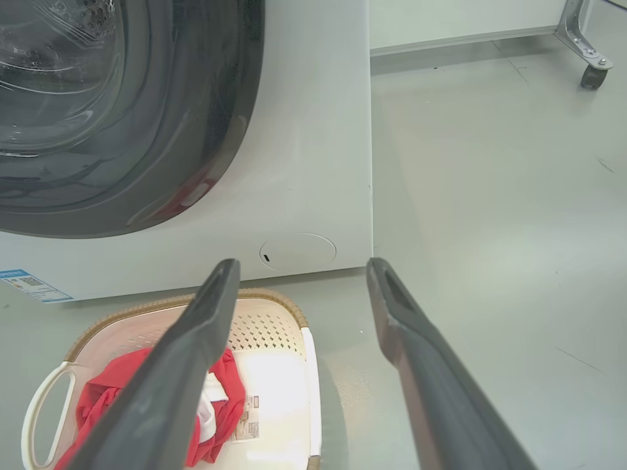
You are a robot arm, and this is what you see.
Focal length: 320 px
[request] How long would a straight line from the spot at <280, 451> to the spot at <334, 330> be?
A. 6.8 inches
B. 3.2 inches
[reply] A
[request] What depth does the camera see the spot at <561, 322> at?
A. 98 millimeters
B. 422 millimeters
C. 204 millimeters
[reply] B
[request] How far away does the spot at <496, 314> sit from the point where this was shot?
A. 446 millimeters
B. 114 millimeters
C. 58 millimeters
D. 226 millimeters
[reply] A
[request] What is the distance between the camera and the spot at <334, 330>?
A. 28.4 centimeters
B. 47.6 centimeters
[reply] B
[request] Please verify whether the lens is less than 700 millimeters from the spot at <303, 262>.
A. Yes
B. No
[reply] A
